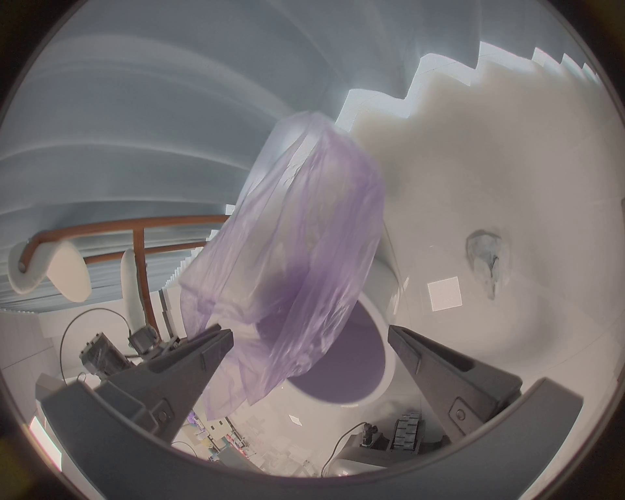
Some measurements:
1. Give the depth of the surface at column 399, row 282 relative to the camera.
roughly 35cm
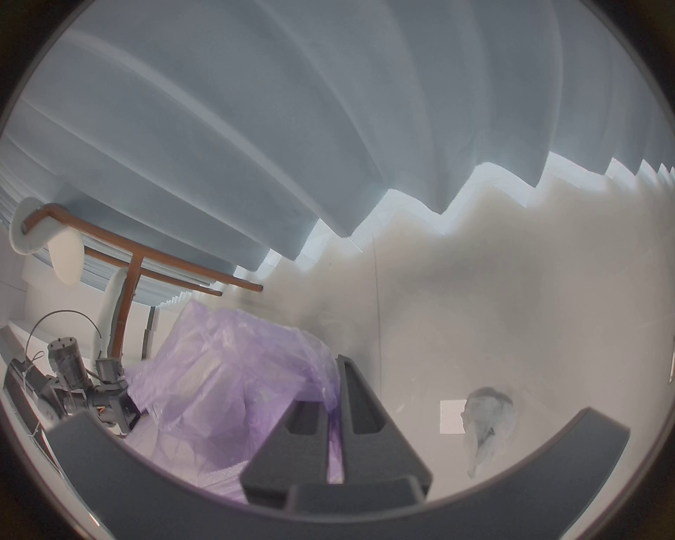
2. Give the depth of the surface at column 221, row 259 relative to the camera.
roughly 56cm
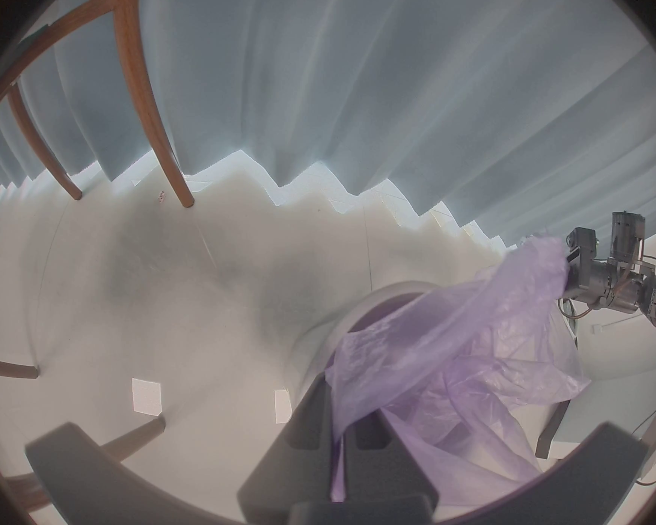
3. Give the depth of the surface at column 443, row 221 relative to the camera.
roughly 63cm
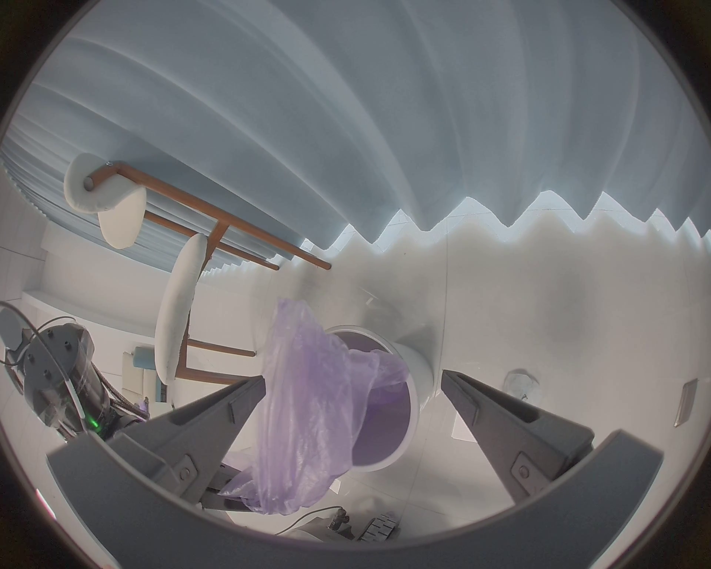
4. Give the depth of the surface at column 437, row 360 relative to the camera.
roughly 42cm
